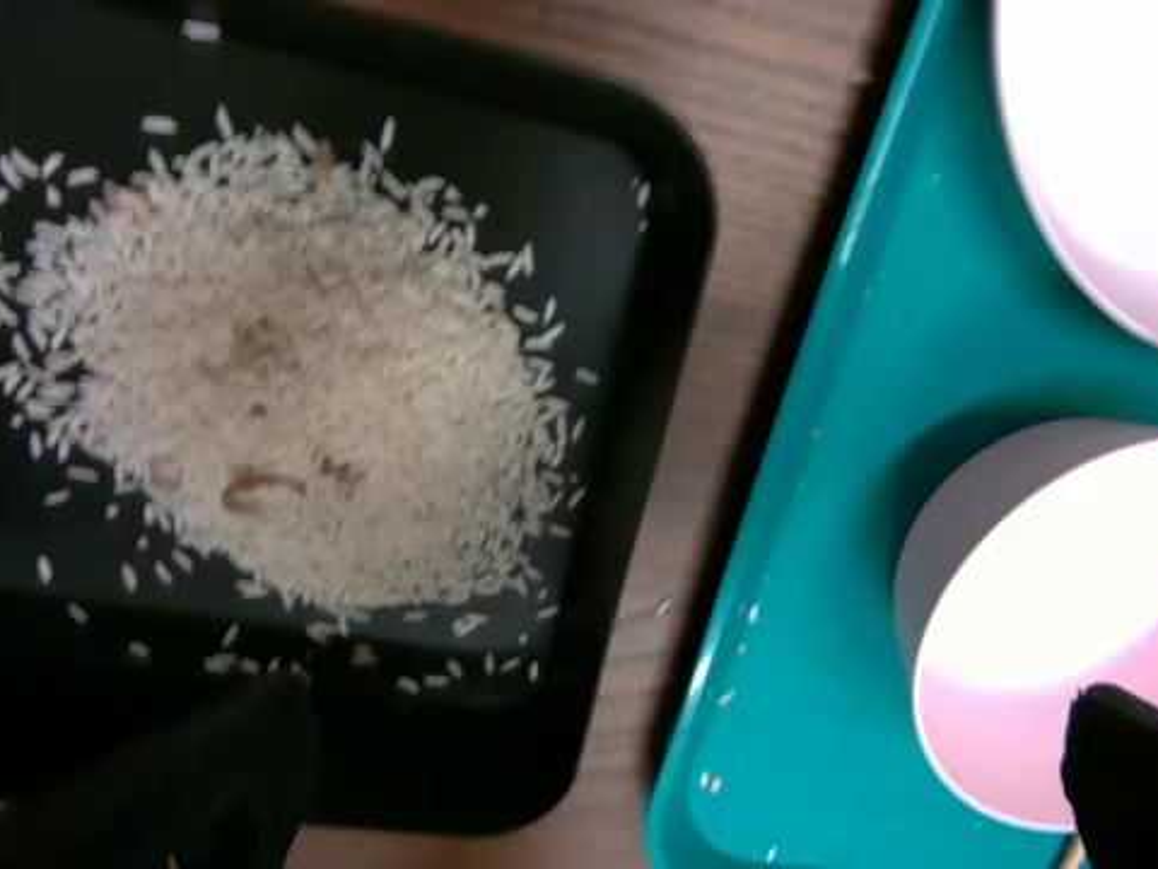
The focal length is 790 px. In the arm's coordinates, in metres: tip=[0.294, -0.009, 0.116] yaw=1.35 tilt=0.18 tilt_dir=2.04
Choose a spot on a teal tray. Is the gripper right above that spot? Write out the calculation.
Teal tray: pixel (963, 348)
Going straight down, the gripper lands at: (635, 445)
Error right in the image ≈ 0.092 m
Error up in the image ≈ 0.015 m
Image right, in the arm's axes = (cos(yaw), sin(yaw)) = (cos(1.35), sin(1.35)) = (0.219, 0.976)
Image up, in the arm's axes = (-sin(yaw), cos(yaw)) = (-0.976, 0.219)
Move = error right × image right + error up × image up = 0.092 × (0.219, 0.976) + 0.015 × (-0.976, 0.219) = (0.006, 0.093) m
Goal = tip + move = (0.294, -0.009) + (0.006, 0.093) = (0.300, 0.084) m
Length of the move = √(0.006² + 0.093²) = 0.093 m
Lined up (within 0.02 m)? 0.093 ≥ 0.02, so no
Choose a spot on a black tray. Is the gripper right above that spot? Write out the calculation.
Black tray: pixel (51, 71)
Going straight down, the gripper lands at: (635, 445)
Error right in the image ≈ -0.120 m
Error up in the image ≈ 0.080 m
Image right, in the arm's axes = (cos(yaw), sin(yaw)) = (cos(1.35), sin(1.35)) = (0.219, 0.976)
Image up, in the arm's axes = (-sin(yaw), cos(yaw)) = (-0.976, 0.219)
Move = error right × image right + error up × image up = -0.120 × (0.219, 0.976) + 0.080 × (-0.976, 0.219) = (-0.104, -0.100) m
Goal = tip + move = (0.294, -0.009) + (-0.104, -0.100) = (0.190, -0.109) m
Length of the move = √((-0.104)² + (-0.100)²) = 0.144 m
Lined up (within 0.02 m)? 0.144 ≥ 0.02, so no
